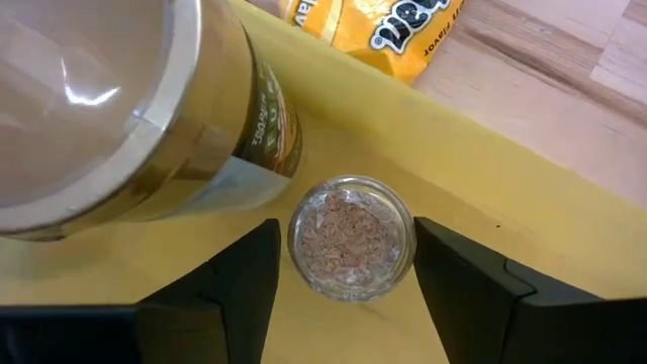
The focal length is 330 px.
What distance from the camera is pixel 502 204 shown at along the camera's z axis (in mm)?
147

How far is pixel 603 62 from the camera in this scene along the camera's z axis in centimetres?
14.6

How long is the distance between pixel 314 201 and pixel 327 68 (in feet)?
0.280

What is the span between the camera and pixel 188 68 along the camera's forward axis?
0.045 meters

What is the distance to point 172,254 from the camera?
0.160m

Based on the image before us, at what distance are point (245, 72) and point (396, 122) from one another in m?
0.103

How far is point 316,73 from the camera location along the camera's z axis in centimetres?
15.8

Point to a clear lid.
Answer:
[132,111]

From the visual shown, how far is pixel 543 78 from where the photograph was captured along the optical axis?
5.84 inches

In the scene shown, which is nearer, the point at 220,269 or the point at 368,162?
the point at 220,269

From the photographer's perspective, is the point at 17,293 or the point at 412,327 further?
the point at 17,293

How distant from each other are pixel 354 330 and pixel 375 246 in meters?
0.074

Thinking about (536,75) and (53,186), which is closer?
(53,186)

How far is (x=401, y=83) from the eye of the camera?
12.9 cm

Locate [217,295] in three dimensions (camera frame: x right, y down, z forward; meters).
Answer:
(-0.019, 0.021, 0.060)

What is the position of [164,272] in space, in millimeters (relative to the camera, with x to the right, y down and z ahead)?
(-77, 45, 159)

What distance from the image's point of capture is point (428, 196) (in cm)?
15.0

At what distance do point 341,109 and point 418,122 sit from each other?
36mm
